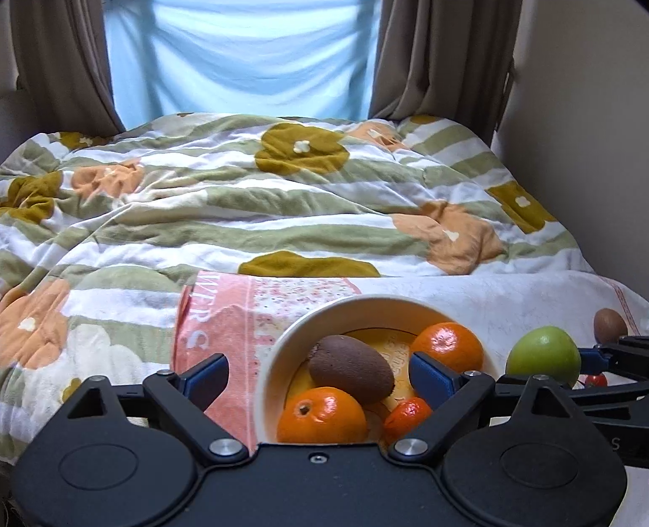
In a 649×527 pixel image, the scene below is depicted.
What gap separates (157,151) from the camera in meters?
0.866

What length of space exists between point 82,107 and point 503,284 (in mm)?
1508

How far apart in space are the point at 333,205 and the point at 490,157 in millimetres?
665

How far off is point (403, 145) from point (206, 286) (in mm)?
973

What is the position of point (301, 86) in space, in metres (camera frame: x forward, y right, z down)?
(1.236, -0.097, -0.789)

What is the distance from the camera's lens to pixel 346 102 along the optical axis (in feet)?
4.321

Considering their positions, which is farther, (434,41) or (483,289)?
(434,41)

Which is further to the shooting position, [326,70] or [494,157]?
[326,70]

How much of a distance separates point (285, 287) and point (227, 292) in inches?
2.48

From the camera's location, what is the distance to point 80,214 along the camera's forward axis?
25.20 inches

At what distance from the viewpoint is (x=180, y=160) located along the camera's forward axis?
2.654ft

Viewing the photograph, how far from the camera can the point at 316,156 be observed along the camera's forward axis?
82.7 cm

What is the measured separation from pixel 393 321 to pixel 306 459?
22.3cm

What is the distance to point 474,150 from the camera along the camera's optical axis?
97.1 cm

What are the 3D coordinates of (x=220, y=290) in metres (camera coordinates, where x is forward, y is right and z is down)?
(0.315, -0.108, 0.027)

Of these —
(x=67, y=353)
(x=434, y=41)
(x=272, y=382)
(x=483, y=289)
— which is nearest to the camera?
(x=272, y=382)

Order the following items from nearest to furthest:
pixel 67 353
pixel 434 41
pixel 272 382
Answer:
pixel 272 382 < pixel 67 353 < pixel 434 41

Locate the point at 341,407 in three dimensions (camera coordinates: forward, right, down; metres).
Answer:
(0.174, 0.010, 0.086)

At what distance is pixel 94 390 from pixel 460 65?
1.387 m

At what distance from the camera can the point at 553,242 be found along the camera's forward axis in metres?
0.689

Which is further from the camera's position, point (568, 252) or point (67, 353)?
point (568, 252)

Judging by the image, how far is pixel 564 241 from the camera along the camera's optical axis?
0.676 metres

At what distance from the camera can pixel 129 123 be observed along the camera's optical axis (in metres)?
1.159
